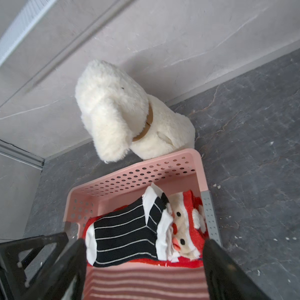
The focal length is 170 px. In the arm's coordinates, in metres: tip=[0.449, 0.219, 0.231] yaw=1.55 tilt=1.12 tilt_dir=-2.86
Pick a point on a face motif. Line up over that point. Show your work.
Face motif: pixel (186, 228)
Going straight down, the gripper lands at: (223, 258)
Error right in the image: about -0.030 m
Error up in the image: about 0.031 m
Image right, in the arm's axes = (cos(yaw), sin(yaw)) = (cos(1.55), sin(1.55)) = (0.021, 1.000)
Image up, in the arm's axes = (-sin(yaw), cos(yaw)) = (-1.000, 0.021)
Move = error right * image right + error up * image up = -0.030 * (0.021, 1.000) + 0.031 * (-1.000, 0.021) = (-0.032, -0.029) m
New position = tip + move = (0.449, 0.219) + (-0.032, -0.029) = (0.417, 0.190) m
Length of the move = sqrt((-0.032)^2 + (-0.029)^2) = 0.043 m
Already lined up (within 0.02 m)? 0.043 >= 0.02, so no
